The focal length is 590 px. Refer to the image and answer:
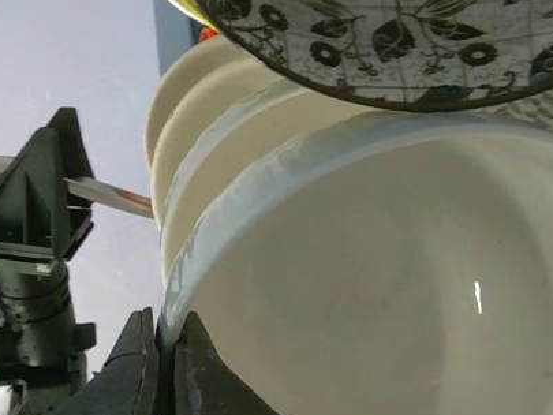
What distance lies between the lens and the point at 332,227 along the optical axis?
0.168 meters

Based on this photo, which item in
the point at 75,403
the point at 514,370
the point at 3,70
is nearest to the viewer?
the point at 75,403

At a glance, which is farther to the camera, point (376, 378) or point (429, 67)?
point (376, 378)

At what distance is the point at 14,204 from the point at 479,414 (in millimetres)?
314

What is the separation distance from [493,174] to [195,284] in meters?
0.082

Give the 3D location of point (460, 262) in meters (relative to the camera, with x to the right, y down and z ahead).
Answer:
(0.051, 0.016, 0.176)

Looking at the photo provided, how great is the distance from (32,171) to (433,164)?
0.291 metres

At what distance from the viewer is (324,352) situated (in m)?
0.181

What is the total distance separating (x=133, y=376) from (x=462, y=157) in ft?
0.330

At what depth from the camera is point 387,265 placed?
177mm

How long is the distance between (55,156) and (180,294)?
278mm

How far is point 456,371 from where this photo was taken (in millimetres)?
183

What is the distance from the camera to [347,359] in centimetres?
18.3

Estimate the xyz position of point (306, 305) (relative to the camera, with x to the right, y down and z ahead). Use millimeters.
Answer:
(8, 29, 176)

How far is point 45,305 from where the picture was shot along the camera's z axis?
432 millimetres

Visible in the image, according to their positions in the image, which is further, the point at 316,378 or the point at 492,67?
the point at 316,378

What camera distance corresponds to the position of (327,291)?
0.579 feet

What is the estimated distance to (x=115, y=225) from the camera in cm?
91.5

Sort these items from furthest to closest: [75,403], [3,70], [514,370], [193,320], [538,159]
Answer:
[3,70] → [514,370] → [538,159] → [193,320] → [75,403]

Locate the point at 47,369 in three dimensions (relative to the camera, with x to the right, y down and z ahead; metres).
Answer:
(-0.189, 0.134, 0.458)

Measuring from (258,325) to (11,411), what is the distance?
0.400 metres

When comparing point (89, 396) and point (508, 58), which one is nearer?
point (89, 396)

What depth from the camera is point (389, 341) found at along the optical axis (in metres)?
0.184
